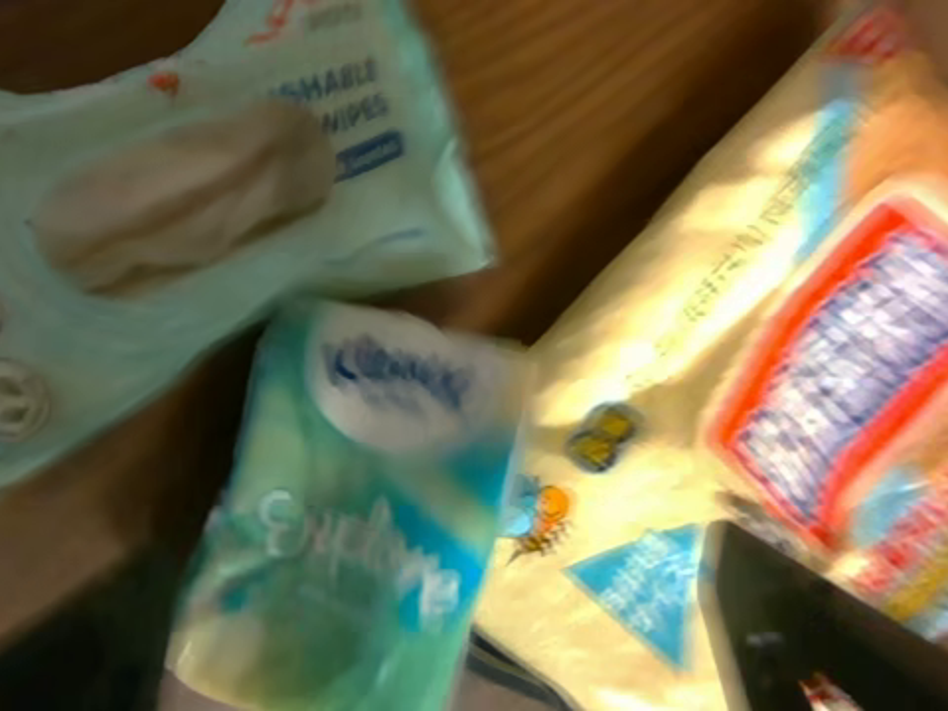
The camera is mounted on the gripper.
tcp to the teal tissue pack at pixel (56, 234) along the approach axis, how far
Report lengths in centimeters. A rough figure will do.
Around 2 cm.
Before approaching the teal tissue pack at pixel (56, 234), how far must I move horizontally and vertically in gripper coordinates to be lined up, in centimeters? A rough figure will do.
5 cm left / 5 cm up.
